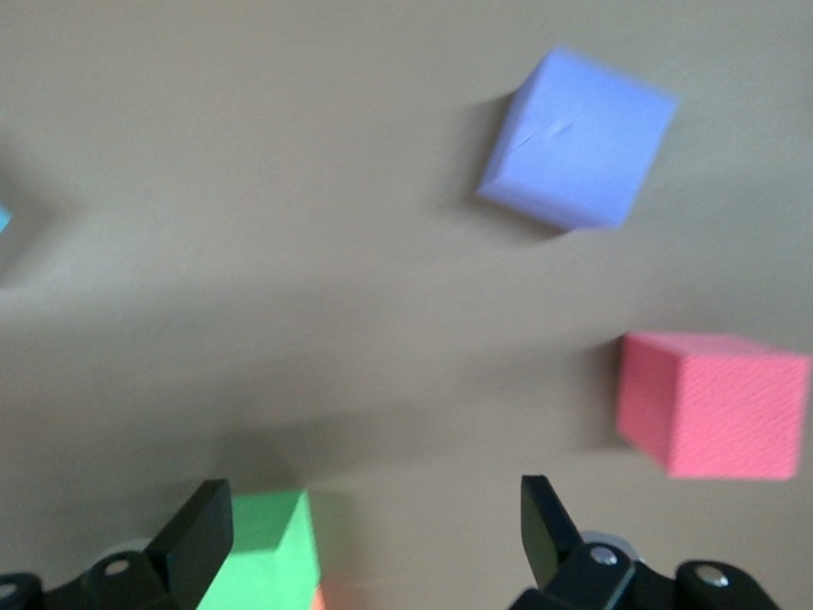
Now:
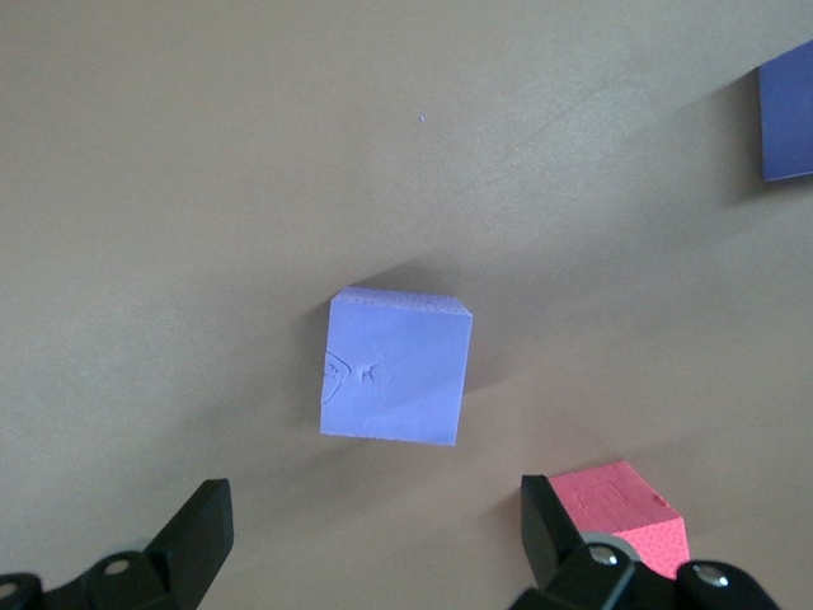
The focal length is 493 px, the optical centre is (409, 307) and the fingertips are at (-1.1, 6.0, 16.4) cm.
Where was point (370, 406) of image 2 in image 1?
[553, 164]
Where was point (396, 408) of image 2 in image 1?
[576, 175]
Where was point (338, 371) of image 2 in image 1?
[533, 124]
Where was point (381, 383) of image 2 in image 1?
[569, 146]
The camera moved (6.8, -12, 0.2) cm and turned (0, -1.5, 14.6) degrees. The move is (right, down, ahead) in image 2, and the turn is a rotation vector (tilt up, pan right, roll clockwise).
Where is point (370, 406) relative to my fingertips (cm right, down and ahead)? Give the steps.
Same point in image 1: (553, 164)
Lens distortion: small
Without the rotation = (553, 164) rotated by (0, 1.5, -14.6) degrees = (526, 129)
Shift in y = 129 - 406 = -277 px
Pixels from centre = 129 - 307 = -178 px
Depth = (focal length * move down - pixels from centre * move ahead) / shift = (493 * (-12) - (-178) * 0.2) / (-277) = (-5916 - (-35.6)) / (-277) = -5880.4 / (-277) = 21.2 cm
Right of the camera = (x - centre x) * depth / focal length = (370 - 409) * 21.2 / 493 = -1.7 cm
Down from the camera = (y - centre y) * depth / focal length = (406 - 307) * 21.2 / 493 = 4.3 cm
Offset = (right, down, depth) - fingertips = (-1.7, 4.3, 21.2) - (-1.1, 6.0, 16.4) = (-0.6, -1.7, 4.8) cm
Between the fingers? no
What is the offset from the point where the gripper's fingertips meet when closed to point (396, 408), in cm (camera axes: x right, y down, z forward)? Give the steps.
Same point in image 1: (576, 175)
Lens distortion: small
Without the rotation = (576, 175) rotated by (0, 1.5, -14.6) degrees = (551, 134)
Shift in y = 134 - 408 = -274 px
Pixels from centre = 134 - 307 = -173 px
Depth = (focal length * move down - pixels from centre * move ahead) / shift = (493 * (-12) - (-173) * 0.2) / (-274) = (-5916 - (-34.6)) / (-274) = -5881.4 / (-274) = 21.5 cm
Right of the camera = (x - centre x) * depth / focal length = (396 - 409) * 21.5 / 493 = -0.6 cm
Down from the camera = (y - centre y) * depth / focal length = (408 - 307) * 21.5 / 493 = 4.4 cm
Offset = (right, down, depth) - fingertips = (-0.6, 4.4, 21.5) - (-1.1, 6.0, 16.4) = (0.5, -1.6, 5.1) cm
Between the fingers? no
